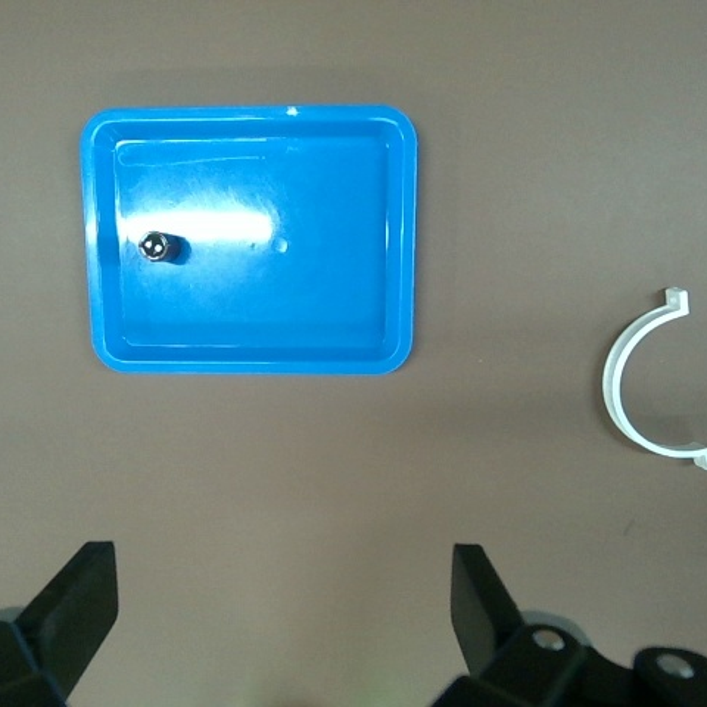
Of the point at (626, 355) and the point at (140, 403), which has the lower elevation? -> the point at (140, 403)
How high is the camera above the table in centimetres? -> ~60.9 cm
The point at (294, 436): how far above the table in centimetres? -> ~0.0 cm
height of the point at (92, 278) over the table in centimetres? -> ~2.5 cm
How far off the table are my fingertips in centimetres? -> ~45.7 cm
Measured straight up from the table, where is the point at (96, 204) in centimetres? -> ~2.5 cm
